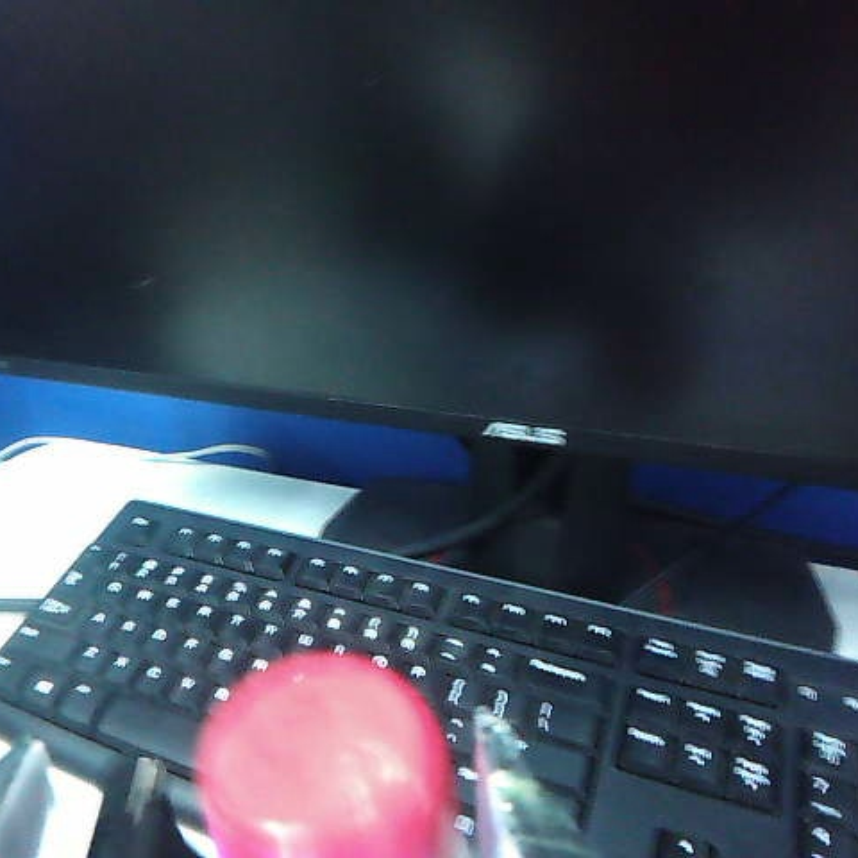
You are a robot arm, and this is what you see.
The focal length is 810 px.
Of the two sideways gaps around the keyboard seen at (685, 740), is the gap to the left border the larger one?

Yes

One statement says the keyboard seen at (685, 740) is right of the image centre; another says it is left. Which should be rejected, the first or the second?

The second

